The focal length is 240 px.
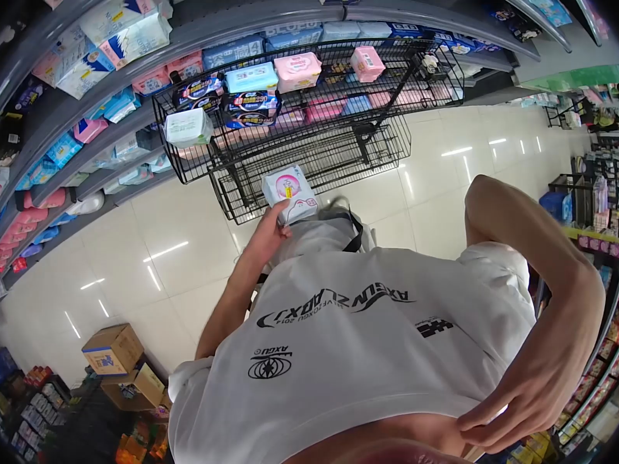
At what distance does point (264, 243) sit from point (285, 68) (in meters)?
0.41

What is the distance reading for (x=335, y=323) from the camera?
256 mm

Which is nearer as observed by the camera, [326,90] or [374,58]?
[374,58]

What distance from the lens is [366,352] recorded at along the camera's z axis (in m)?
0.21

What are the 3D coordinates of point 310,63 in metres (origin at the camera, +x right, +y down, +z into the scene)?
(0.003, -0.403, 0.467)

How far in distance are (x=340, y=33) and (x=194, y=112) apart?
44.6cm

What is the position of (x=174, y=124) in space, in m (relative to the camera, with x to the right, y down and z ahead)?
(-0.305, -0.244, 0.436)

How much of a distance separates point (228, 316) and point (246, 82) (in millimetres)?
501

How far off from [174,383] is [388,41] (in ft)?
3.22

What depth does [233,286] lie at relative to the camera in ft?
1.43

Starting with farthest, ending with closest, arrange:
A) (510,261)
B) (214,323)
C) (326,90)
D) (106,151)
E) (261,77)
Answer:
(326,90)
(106,151)
(261,77)
(214,323)
(510,261)

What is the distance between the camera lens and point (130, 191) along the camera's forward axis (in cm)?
114.8

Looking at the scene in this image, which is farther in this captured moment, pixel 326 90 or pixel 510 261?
pixel 326 90

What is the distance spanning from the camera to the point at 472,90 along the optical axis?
1.28 metres

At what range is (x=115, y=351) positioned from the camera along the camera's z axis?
110.3 cm

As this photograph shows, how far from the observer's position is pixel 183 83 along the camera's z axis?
0.43m

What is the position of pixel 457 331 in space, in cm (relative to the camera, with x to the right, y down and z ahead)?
(16.8, 11.2, 21.4)

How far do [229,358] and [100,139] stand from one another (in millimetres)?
749

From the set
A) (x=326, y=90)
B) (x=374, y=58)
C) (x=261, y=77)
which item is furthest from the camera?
(x=326, y=90)

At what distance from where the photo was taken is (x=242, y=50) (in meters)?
0.45

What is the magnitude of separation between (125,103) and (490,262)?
80.9cm

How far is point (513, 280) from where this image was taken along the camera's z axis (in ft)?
0.66

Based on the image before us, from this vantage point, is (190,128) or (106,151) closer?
(190,128)
